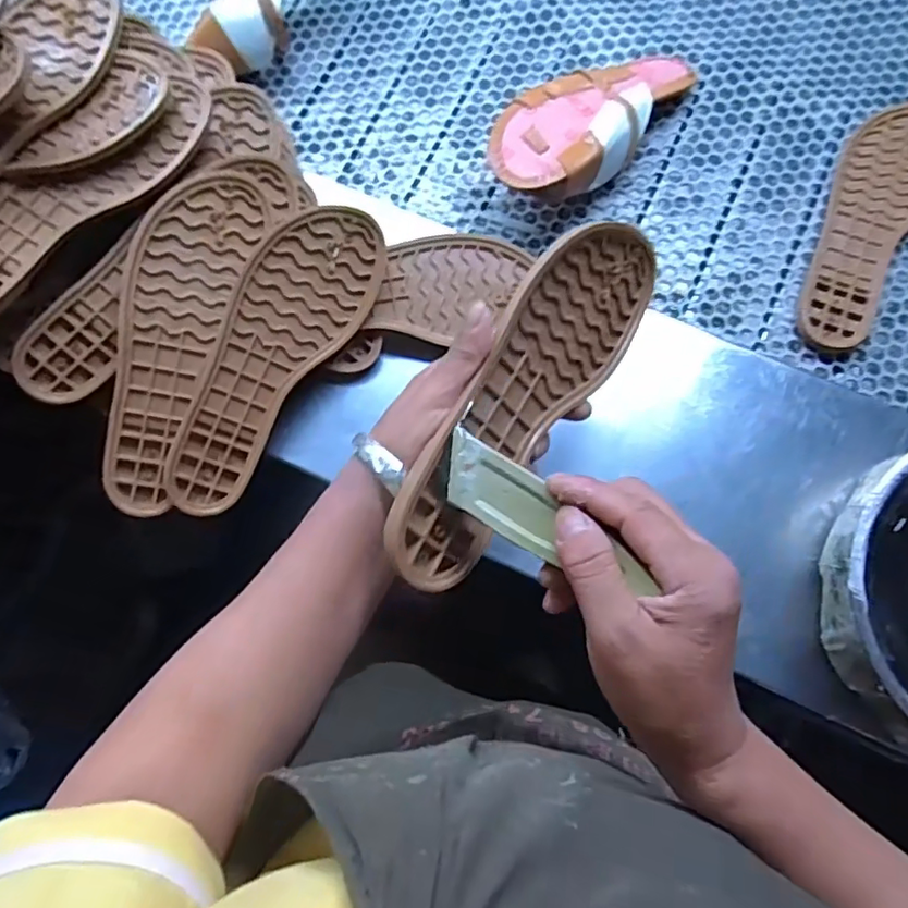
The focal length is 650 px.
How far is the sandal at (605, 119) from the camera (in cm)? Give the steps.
Edges: (489, 165), (695, 77)
Real size ≈ 18.9 cm
Size in the image = √((695 − 489)² + (165 − 77)²) = 224 px
Distance from the camera = focal length × real size / size in the image = 650 × 18.9 / 224 = 54.8 cm
